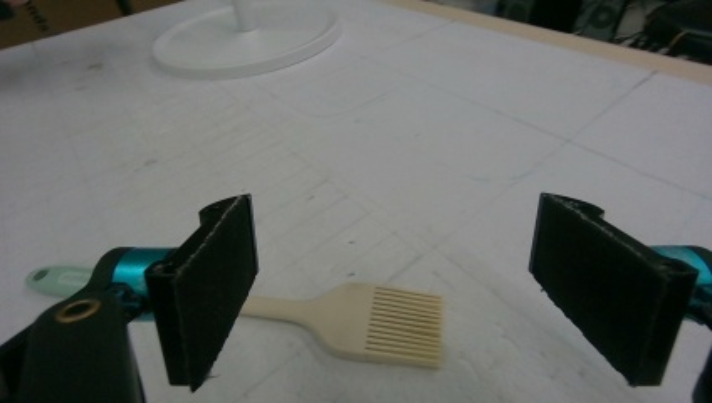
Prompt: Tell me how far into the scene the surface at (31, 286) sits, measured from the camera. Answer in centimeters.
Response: 18.1 centimeters

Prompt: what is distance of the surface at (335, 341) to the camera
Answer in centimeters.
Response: 14.5 centimeters

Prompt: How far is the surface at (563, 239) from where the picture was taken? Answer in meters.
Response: 0.083 meters

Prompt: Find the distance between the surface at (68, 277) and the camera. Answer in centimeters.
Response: 17.9 centimeters

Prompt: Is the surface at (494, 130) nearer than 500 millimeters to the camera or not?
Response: Yes

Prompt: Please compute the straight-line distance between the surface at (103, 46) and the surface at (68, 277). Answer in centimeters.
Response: 39.6 centimeters

